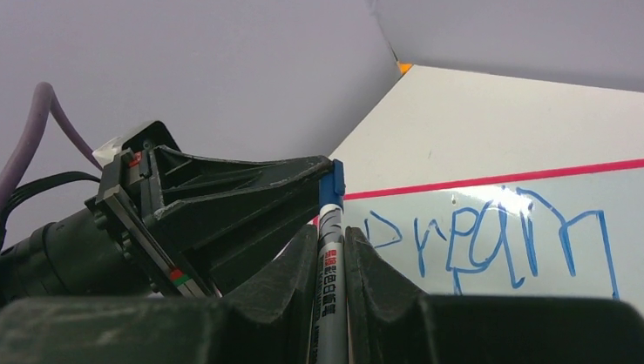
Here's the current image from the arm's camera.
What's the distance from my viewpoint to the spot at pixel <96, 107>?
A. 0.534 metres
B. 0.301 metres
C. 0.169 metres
A
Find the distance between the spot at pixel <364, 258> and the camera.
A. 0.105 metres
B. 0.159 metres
A
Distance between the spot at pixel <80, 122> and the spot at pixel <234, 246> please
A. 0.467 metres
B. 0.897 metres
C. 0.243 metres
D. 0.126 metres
A
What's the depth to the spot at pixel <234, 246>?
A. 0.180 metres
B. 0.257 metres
A
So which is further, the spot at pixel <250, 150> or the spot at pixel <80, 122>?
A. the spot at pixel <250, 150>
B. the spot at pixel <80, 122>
A
